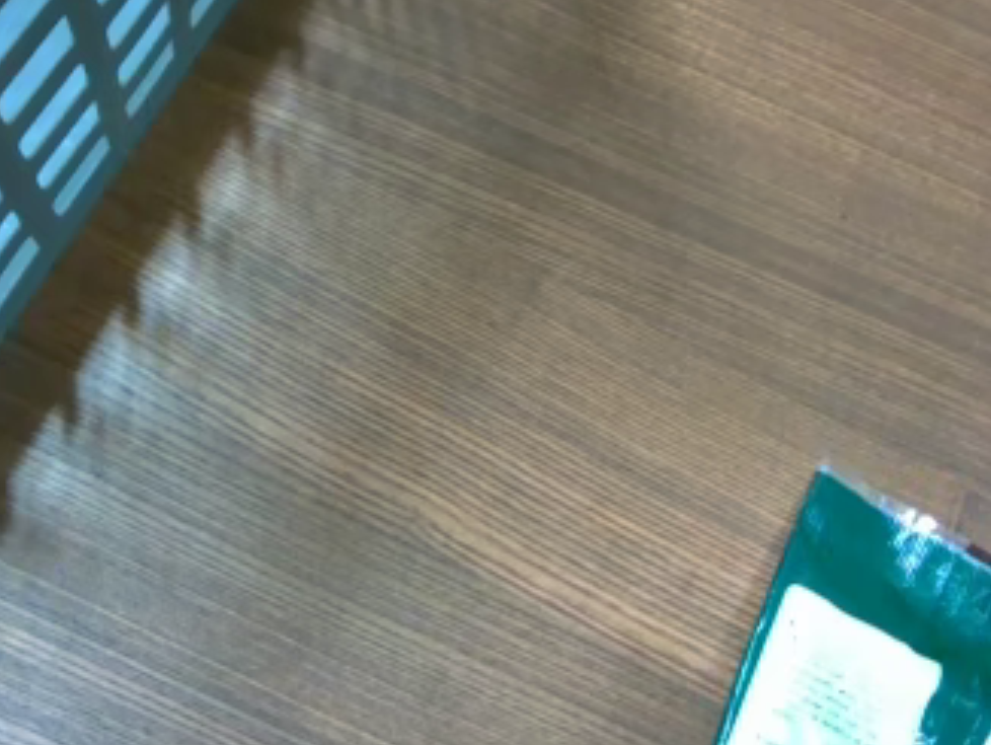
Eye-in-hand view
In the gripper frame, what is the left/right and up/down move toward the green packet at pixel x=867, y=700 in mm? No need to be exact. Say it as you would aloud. Right one hundred fourteen millimetres, down one hundred eighty-eight millimetres.
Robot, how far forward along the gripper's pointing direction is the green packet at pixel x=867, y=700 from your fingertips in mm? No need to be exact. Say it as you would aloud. One hundred thirty-seven millimetres.
